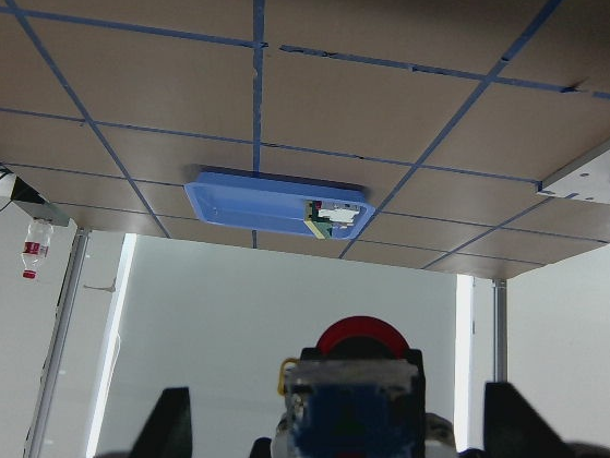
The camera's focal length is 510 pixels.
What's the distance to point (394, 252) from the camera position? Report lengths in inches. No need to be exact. It's about 51 in away.
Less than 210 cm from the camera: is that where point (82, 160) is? yes
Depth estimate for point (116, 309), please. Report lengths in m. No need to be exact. I'd say 2.42 m.
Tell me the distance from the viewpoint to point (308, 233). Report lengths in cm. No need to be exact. 110 cm or so.
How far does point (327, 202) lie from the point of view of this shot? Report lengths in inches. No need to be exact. Somewhere near 35 in.
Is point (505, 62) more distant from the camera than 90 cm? no
